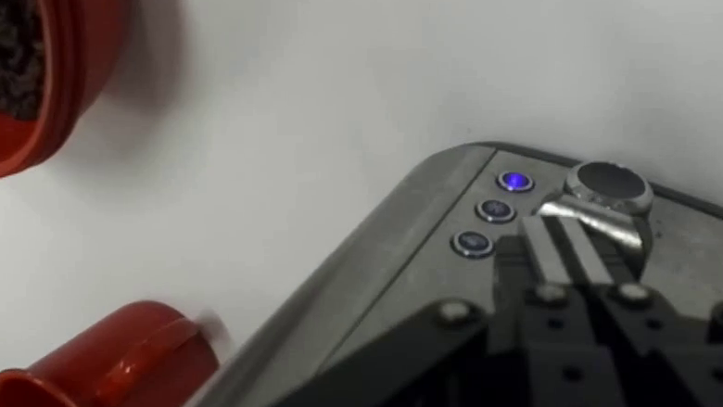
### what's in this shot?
A wrist-camera view of a gripper over a grey appliance with a knob and three round buttons, one lit blue, with a red mug and a red container of dark bits on a white surface.

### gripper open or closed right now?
Looks closed.

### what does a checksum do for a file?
It lets you check whether the file's data has changed or been corrupted.

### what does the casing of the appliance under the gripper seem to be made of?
It looks like grey metal, or plastic with a metallic finish.

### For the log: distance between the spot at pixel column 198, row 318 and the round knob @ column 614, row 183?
~0.275 m

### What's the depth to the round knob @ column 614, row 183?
~0.198 m

